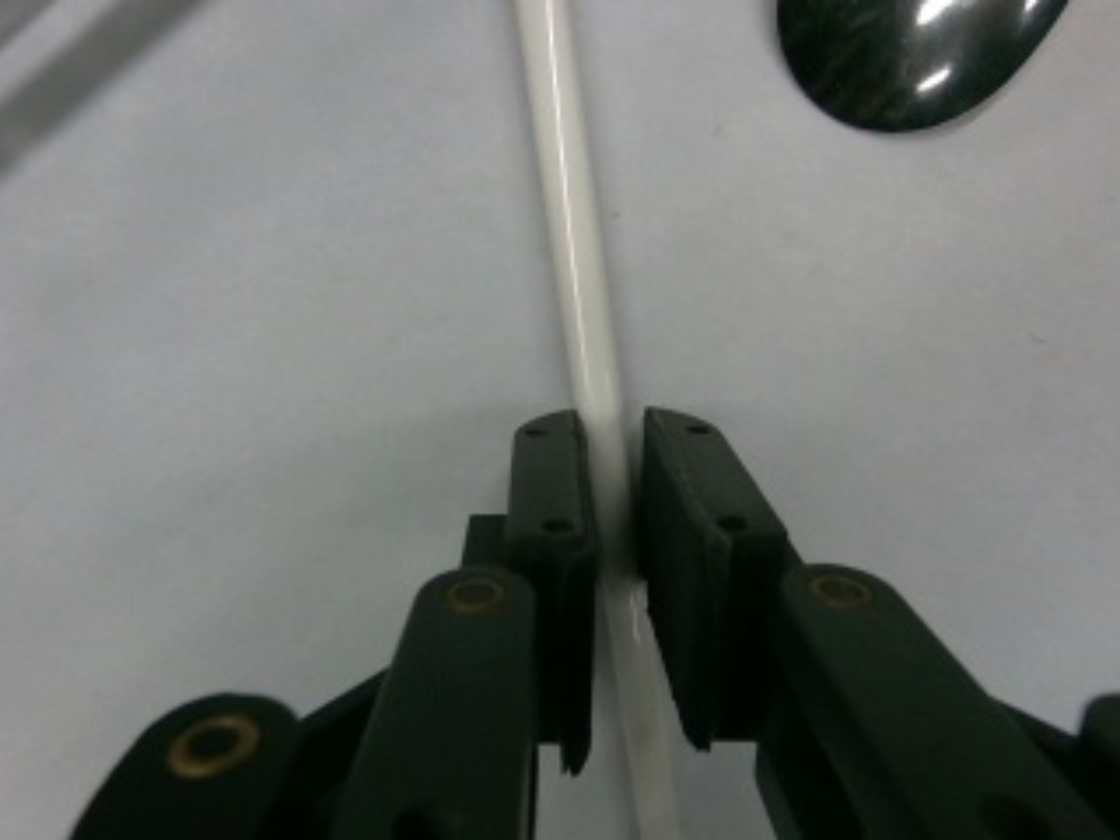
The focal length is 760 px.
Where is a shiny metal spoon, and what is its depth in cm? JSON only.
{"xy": [897, 61], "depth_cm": 10.3}
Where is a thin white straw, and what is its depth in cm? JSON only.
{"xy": [547, 43], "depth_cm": 10.5}
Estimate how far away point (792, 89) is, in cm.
10.6
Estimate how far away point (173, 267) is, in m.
0.107
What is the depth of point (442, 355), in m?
0.108
